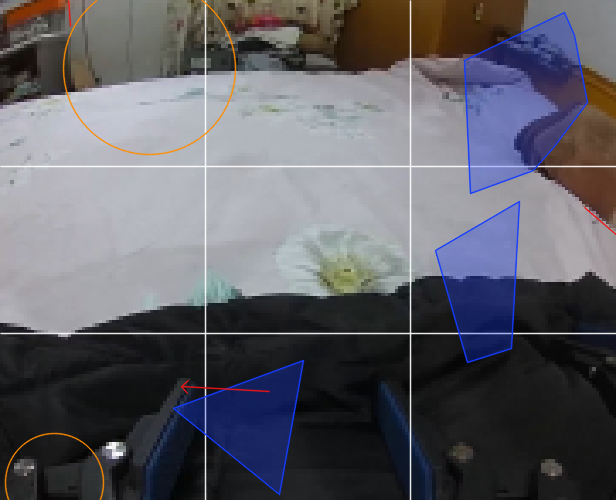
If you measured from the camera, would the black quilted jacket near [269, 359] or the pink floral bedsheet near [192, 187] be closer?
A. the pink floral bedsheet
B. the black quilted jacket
B.
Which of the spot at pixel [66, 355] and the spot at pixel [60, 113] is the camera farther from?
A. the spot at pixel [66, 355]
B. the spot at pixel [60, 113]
B.
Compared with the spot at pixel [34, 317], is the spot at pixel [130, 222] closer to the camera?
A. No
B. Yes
A.
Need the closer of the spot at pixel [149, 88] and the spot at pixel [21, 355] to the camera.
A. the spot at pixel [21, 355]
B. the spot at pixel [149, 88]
A.
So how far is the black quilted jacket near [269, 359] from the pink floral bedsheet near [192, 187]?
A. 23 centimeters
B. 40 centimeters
A.
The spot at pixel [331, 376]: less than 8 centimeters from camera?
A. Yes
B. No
B.
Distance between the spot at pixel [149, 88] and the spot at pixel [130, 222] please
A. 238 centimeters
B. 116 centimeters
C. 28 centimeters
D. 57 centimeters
D.
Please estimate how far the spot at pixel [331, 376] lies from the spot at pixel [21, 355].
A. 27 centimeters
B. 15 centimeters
B.
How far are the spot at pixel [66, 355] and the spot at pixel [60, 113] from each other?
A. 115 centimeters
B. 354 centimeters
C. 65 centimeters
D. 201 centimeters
C.
